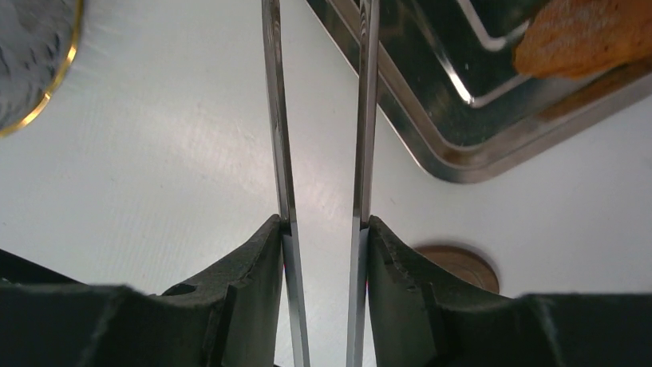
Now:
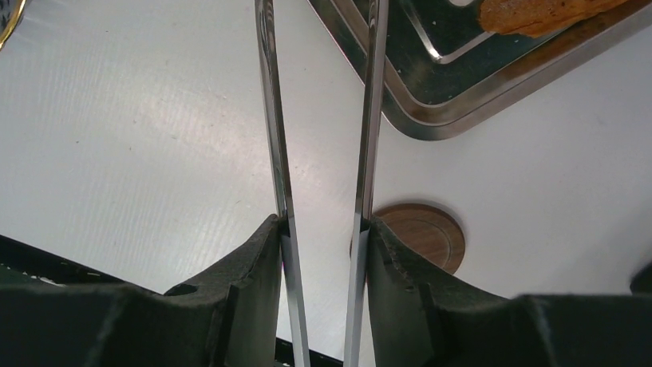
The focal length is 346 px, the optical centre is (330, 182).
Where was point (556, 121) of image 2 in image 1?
[599, 164]
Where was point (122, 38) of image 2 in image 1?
[158, 83]
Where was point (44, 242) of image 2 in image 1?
[78, 272]
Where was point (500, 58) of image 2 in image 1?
[537, 101]
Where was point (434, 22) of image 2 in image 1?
[466, 66]
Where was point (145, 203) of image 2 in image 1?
[174, 239]
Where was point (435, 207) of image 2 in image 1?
[467, 249]
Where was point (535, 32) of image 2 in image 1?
[575, 75]
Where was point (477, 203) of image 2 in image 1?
[512, 246]
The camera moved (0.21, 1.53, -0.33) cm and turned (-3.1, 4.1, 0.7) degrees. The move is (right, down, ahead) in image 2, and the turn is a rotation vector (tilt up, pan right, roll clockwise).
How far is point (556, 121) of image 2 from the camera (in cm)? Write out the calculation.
Match in image 1: (599, 164)
Lens distortion: small
With the camera's turn undone = (599, 164) rotated by (3.1, -4.1, -0.7) degrees = (562, 144)
Parallax in y = 144 - 121 = 23 px
Pixels from centre = 144 - 182 = -38 px
Depth = (focal length × move down - pixels from centre × move ahead) / parallax = (346 × 1.53 - (-38) × (-0.33)) / 23 = (529.38 - 12.54) / 23 = 516.84 / 23 = 22.5 cm
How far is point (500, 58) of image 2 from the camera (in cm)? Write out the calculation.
Match in image 1: (537, 101)
Lens distortion: small
With the camera's turn undone = (537, 101) rotated by (3.1, -4.1, -0.7) degrees = (506, 82)
Parallax in y = 82 - 58 = 24 px
Pixels from centre = 82 - 182 = -100 px
Depth = (focal length × move down - pixels from centre × move ahead) / parallax = (346 × 1.53 - (-100) × (-0.33)) / 24 = (529.38 - 33) / 24 = 496.38 / 24 = 20.7 cm
